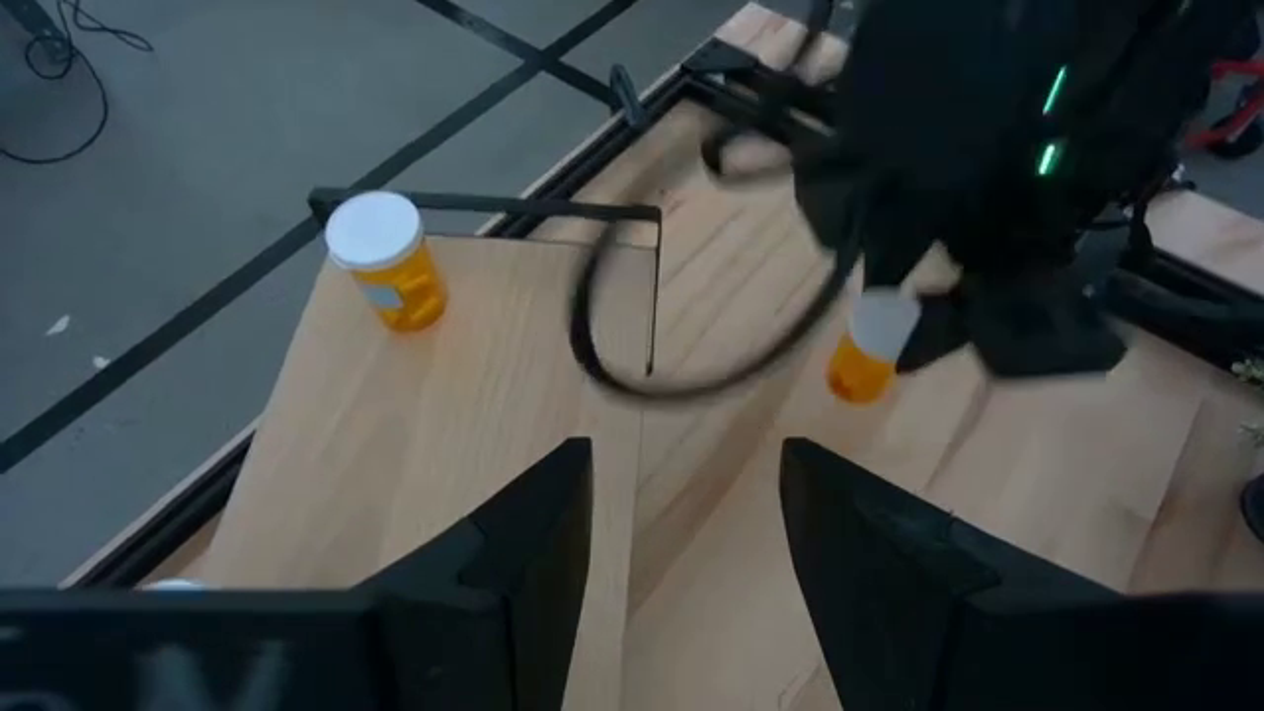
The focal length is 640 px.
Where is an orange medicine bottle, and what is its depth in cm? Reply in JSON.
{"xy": [376, 236], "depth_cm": 30.2}
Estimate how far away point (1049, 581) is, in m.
0.061
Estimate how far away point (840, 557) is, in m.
0.082
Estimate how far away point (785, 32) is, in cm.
73.7
